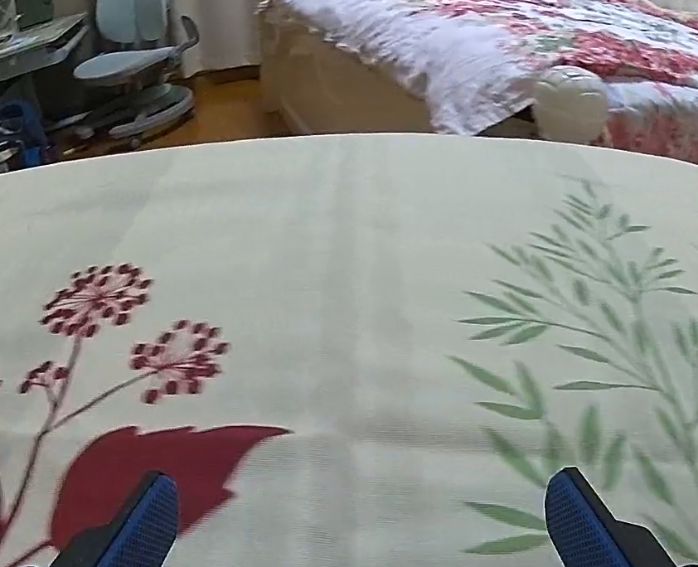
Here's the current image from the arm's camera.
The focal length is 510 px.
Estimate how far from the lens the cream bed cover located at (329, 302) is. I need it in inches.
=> 8.4
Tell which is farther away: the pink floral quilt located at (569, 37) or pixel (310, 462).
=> pink floral quilt located at (569, 37)
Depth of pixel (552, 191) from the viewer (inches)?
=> 11.5
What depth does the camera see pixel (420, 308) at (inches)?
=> 8.2
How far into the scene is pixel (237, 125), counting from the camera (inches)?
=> 83.0
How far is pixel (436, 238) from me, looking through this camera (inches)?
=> 9.8
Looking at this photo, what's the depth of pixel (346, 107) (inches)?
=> 51.9
